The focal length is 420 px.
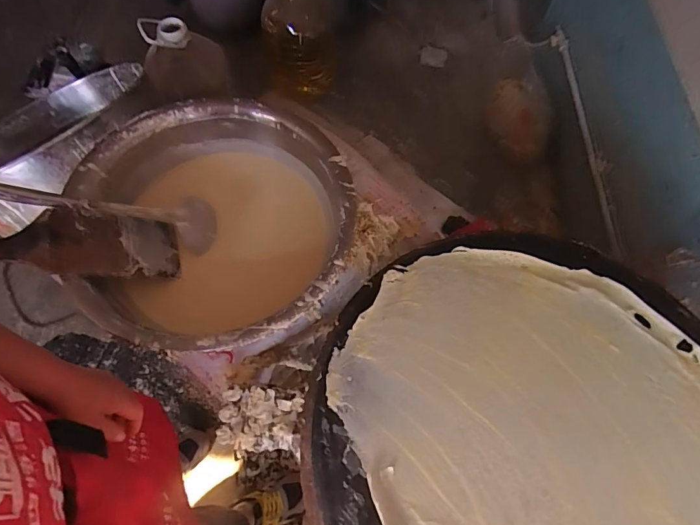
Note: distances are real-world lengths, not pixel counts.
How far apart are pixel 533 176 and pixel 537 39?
2.271ft

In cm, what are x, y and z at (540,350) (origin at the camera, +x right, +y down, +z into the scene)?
(27.0, 12.4, 60.5)

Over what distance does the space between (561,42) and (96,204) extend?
175.3cm

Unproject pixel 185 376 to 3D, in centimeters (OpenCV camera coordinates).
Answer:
(-51.6, 35.7, 132.0)

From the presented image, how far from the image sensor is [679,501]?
536 mm

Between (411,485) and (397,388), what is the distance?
0.117 meters

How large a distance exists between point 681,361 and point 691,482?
0.517 ft

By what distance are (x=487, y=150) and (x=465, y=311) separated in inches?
52.13

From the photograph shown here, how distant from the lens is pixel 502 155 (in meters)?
1.745

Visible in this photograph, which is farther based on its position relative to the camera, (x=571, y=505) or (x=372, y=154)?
(x=372, y=154)

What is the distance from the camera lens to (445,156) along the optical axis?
6.037ft

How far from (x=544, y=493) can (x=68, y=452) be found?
1.732 feet

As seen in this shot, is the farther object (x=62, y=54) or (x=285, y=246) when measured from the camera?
(x=62, y=54)

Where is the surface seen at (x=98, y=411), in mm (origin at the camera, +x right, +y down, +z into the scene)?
(-300, 178, 500)

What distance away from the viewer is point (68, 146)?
2.737 feet

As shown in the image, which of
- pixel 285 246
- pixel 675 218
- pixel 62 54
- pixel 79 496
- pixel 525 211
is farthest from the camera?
pixel 525 211

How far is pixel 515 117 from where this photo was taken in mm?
1719

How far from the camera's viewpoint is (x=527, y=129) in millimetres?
1690

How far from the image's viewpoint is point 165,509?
598mm

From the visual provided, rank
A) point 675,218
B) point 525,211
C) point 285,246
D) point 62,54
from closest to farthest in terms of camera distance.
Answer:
1. point 285,246
2. point 675,218
3. point 62,54
4. point 525,211

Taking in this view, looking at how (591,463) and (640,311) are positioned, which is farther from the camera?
(640,311)

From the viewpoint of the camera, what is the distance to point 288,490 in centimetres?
116.4

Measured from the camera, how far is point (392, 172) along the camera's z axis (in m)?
1.738
